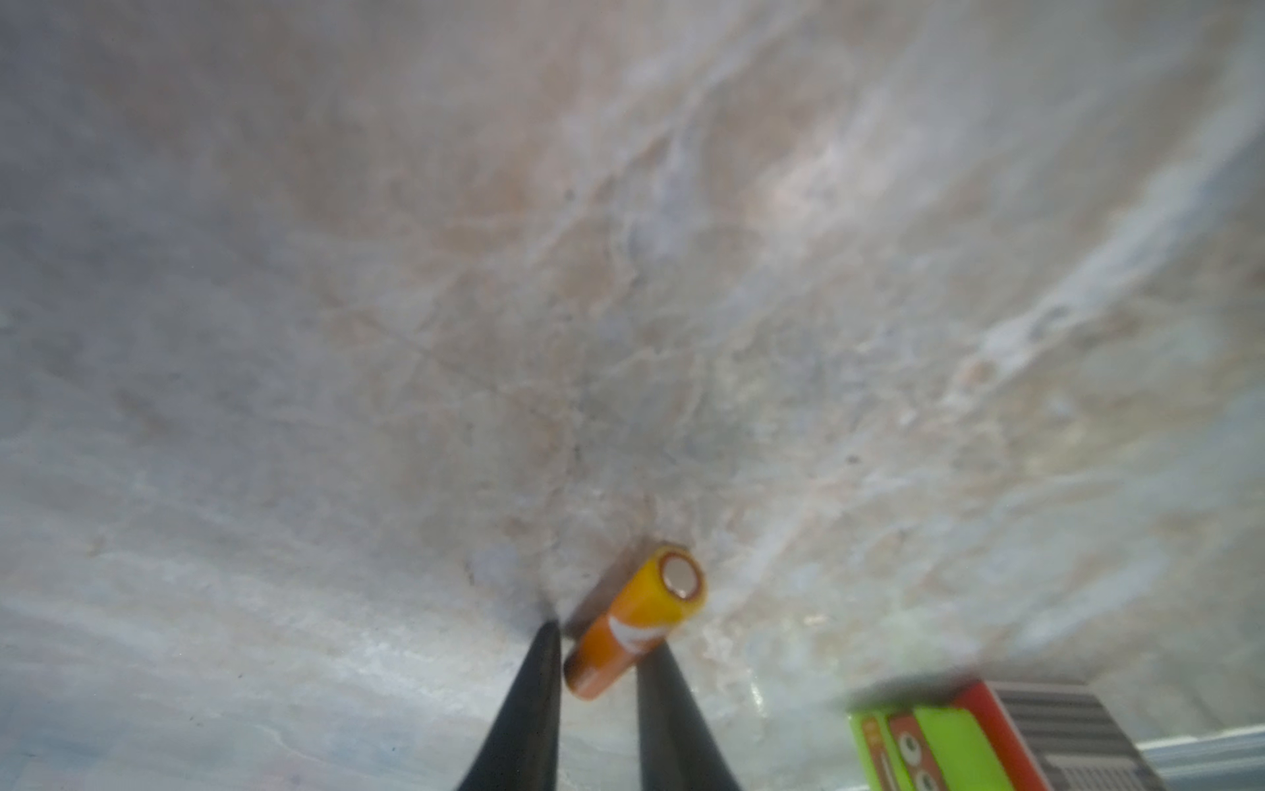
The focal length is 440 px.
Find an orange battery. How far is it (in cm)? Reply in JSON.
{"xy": [661, 597], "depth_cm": 7.1}
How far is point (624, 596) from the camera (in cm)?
7.7
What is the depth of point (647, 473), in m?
0.062
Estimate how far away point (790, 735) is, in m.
0.143
